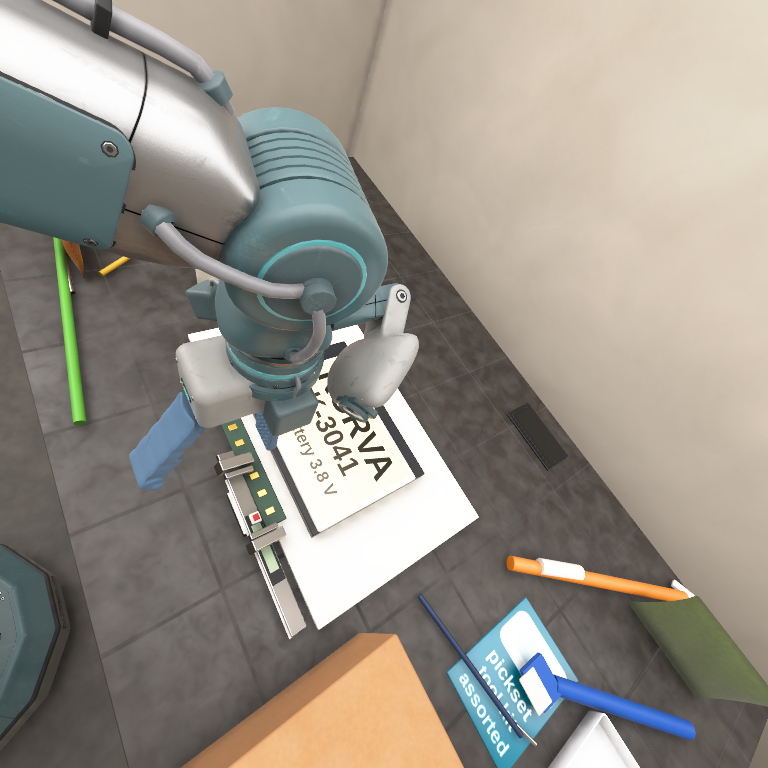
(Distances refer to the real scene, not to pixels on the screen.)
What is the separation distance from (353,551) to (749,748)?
2.888 feet

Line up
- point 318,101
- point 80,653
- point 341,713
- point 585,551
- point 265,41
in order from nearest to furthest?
point 341,713 → point 585,551 → point 80,653 → point 265,41 → point 318,101

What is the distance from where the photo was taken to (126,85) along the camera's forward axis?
11.0 centimetres

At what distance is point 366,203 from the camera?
0.170 metres

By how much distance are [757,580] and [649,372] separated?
0.702 metres

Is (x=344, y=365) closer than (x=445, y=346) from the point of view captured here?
Yes

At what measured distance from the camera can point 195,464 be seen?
69.4 centimetres

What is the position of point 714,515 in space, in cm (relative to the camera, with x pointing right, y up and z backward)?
(104.9, -41.7, -121.4)

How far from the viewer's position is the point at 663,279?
1.135 m

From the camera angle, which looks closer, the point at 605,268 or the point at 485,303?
the point at 605,268

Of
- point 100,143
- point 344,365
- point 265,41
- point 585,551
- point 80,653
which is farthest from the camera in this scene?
point 265,41

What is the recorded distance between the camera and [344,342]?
2.976 ft

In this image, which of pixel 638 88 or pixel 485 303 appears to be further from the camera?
pixel 485 303

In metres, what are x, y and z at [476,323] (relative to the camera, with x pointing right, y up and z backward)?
(0.279, 0.183, -1.154)

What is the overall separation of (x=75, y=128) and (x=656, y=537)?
1.787 m

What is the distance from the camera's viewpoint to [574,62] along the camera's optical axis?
115.2 cm

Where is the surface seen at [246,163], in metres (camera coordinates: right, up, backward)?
(-0.049, 0.079, -0.137)

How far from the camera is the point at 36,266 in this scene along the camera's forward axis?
0.793 metres

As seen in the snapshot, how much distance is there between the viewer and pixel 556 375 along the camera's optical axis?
1.520m

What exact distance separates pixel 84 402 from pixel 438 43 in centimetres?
176.3

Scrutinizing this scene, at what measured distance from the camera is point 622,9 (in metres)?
1.027

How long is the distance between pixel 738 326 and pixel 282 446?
121.7 cm

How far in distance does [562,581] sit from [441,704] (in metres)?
0.353
